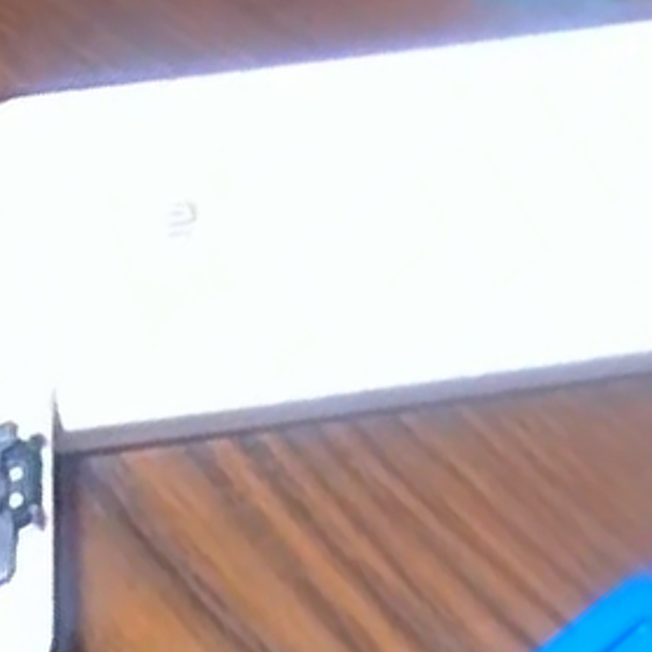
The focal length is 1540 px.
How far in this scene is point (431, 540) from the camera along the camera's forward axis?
21.4 centimetres

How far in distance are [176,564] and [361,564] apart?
0.082 feet

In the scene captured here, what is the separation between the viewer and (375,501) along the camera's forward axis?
0.218 meters

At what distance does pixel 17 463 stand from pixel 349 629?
0.164 ft

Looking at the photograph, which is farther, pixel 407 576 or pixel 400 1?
pixel 400 1

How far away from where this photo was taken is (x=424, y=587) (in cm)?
20.9

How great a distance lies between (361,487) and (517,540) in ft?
0.077

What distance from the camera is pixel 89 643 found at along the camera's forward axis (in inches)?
7.96

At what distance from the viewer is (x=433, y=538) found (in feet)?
0.704

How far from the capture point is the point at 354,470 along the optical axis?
22.3cm

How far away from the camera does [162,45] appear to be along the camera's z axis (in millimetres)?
295

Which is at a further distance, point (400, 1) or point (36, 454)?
point (400, 1)

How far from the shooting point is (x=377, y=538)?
214mm

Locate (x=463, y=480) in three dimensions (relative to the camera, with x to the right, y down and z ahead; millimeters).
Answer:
(19, 22, 220)

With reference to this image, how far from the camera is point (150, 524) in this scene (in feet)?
0.709

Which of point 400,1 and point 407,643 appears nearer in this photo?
point 407,643

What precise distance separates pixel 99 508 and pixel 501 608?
0.057 meters

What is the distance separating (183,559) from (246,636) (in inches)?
0.58

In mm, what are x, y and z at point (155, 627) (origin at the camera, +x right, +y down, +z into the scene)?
(-22, 39, 206)

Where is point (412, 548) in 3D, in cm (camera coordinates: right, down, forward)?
(1.2, 3.0, 21.4)
